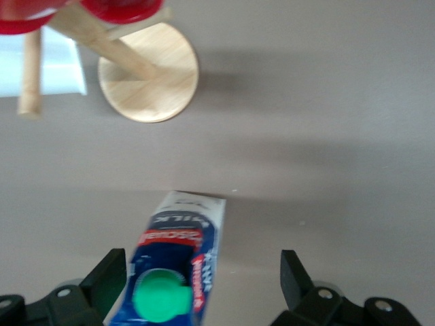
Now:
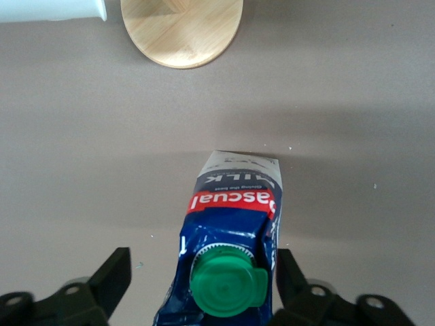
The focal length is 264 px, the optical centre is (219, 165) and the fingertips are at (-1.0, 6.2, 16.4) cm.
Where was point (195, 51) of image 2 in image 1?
[158, 110]
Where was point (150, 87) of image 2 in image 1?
[119, 136]
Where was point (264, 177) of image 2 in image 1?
[200, 218]
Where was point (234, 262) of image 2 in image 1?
[166, 282]
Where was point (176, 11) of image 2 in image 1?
[143, 79]
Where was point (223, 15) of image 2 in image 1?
[181, 85]
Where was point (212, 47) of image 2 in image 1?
[172, 107]
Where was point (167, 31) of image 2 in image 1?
[136, 93]
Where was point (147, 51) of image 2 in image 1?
[119, 107]
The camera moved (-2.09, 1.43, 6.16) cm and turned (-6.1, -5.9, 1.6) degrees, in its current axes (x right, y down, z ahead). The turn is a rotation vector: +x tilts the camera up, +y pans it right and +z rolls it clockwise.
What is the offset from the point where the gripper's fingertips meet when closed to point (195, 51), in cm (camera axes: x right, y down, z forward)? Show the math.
Same point in image 1: (158, 110)
Lens distortion: small
Without the rotation = (158, 110) rotated by (6.1, 5.9, -1.6) degrees = (183, 83)
Parallax in y = 83 − 51 = 32 px
Pixels from centre = 83 − 165 = -82 px
Depth = (focal length × move down − pixels from centre × move ahead) ÷ parallax = (264 × 1.43 − (-82) × 6.16) ÷ 32 = (377.52 − (-505.12)) ÷ 32 = 882.64 ÷ 32 = 27.6 cm
Right of the camera ≈ -2.6 cm
Down from the camera ≈ -12.1 cm
Offset = (right, down, depth) − fingertips = (-2.6, -12.1, 27.6) − (-1.0, 6.2, 16.4) = (-1.6, -18.3, 11.2) cm
Between the fingers? no
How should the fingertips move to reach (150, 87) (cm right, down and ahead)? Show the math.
Same point in image 1: (119, 136)
Lens distortion: small
Without the rotation = (119, 136) rotated by (6.1, 5.9, -1.6) degrees = (147, 111)
Parallax in y = 111 − 87 = 24 px
Pixels from centre = 111 − 165 = -54 px
Depth = (focal length × move down − pixels from centre × move ahead) ÷ parallax = (264 × 1.43 − (-54) × 6.16) ÷ 24 = (377.52 − (-332.64)) ÷ 24 = 710.16 ÷ 24 = 29.6 cm
Right of the camera = (x − centre x) × depth ÷ focal length = (150 − 219) × 29.6 ÷ 264 = -7.7 cm
Down from the camera = (y − centre y) × depth ÷ focal length = (87 − 165) × 29.6 ÷ 264 = -8.7 cm
Offset = (right, down, depth) − fingertips = (-7.7, -8.7, 29.6) − (-1.0, 6.2, 16.4) = (-6.7, -14.9, 13.2) cm
Between the fingers? no
